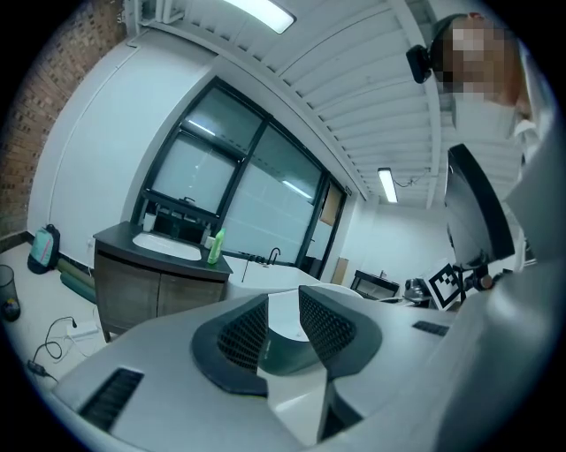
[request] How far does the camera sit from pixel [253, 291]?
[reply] 104.7 centimeters
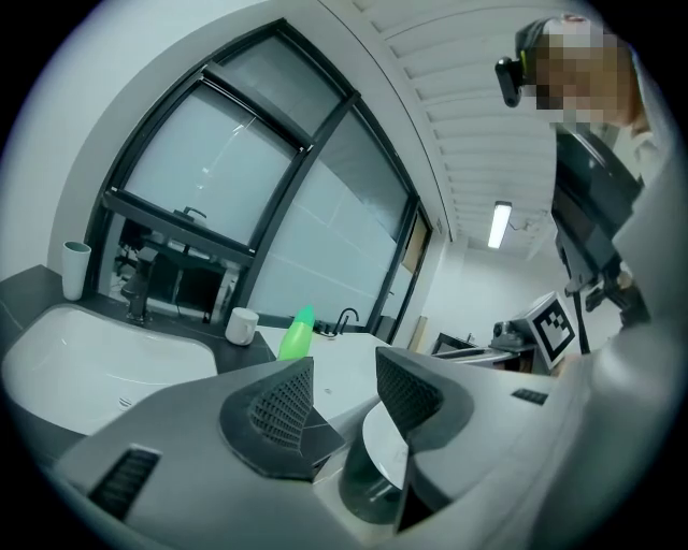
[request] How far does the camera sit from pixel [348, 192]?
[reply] 134.3 centimeters
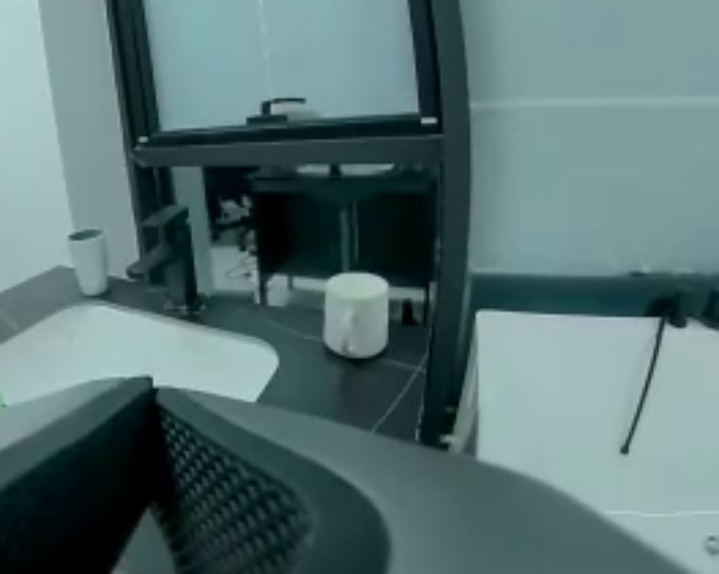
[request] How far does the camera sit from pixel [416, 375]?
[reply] 57.2 centimeters
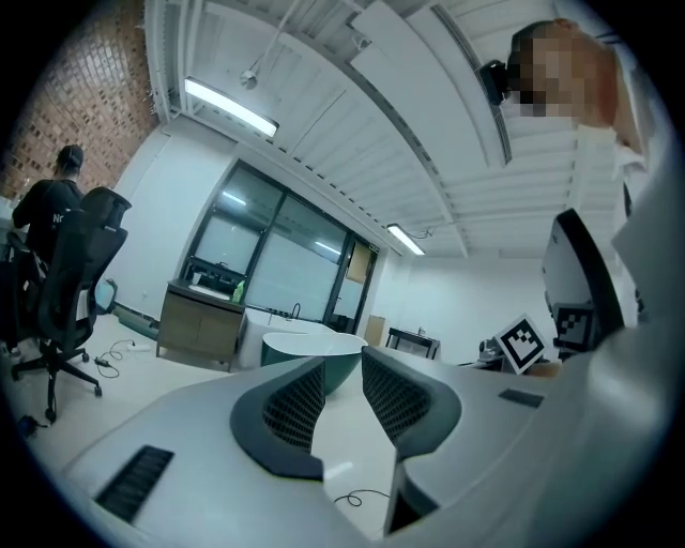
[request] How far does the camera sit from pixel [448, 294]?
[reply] 312.3 centimeters
